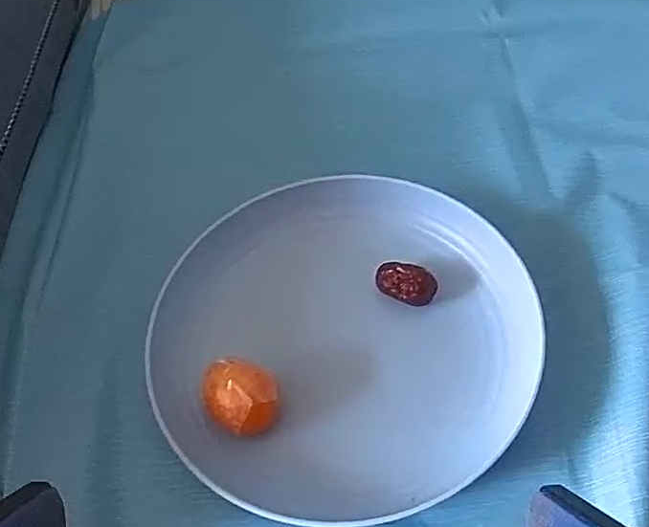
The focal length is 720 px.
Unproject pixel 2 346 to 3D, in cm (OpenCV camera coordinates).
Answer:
(-18.3, 4.5, 37.3)

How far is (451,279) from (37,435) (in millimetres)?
232

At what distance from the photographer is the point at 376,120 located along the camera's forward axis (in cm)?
46.1

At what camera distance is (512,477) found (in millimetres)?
318

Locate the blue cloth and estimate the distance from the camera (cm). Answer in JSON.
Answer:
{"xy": [322, 82], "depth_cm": 48.6}

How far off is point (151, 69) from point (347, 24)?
0.151m

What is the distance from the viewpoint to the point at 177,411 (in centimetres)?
33.5

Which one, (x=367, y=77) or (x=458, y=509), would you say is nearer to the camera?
(x=458, y=509)

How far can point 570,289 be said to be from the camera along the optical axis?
370mm

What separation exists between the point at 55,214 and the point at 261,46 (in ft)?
0.651

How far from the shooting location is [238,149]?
0.455 meters

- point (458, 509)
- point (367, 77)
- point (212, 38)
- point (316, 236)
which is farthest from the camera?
point (212, 38)

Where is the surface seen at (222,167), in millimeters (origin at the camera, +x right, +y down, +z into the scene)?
(-64, -61, 446)

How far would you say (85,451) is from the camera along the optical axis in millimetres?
338

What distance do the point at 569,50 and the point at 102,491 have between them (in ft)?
1.380

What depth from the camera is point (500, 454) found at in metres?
0.302

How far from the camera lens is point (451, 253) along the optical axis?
1.251 ft

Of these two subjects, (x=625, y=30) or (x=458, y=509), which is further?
(x=625, y=30)
